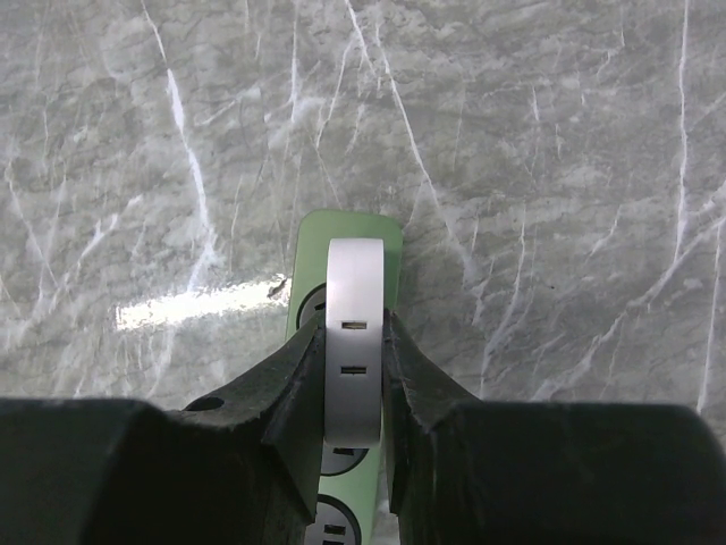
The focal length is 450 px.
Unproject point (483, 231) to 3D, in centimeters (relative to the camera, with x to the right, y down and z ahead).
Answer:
(5.5, -1.9, 22.0)

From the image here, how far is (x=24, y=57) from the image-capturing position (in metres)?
0.226

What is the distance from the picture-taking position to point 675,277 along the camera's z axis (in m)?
0.218

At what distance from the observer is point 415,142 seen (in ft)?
0.730

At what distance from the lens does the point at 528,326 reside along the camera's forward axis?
21.7 cm

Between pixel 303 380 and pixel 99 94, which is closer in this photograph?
pixel 303 380

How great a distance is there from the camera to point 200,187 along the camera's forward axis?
0.727ft

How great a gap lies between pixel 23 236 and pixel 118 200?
51 millimetres

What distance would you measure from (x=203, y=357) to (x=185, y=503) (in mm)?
179

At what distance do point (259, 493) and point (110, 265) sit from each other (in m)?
0.193

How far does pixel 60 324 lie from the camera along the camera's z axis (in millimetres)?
218

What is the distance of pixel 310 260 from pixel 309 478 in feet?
0.325

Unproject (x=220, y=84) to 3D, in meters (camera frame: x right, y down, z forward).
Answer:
(-0.077, -0.094, 0.225)

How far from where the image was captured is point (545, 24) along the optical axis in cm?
22.6

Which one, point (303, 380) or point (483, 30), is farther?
point (483, 30)

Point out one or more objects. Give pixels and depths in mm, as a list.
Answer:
- green power strip [342,227]: 194 mm
- white plug [353,285]: 134 mm

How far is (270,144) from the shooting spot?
0.223 meters
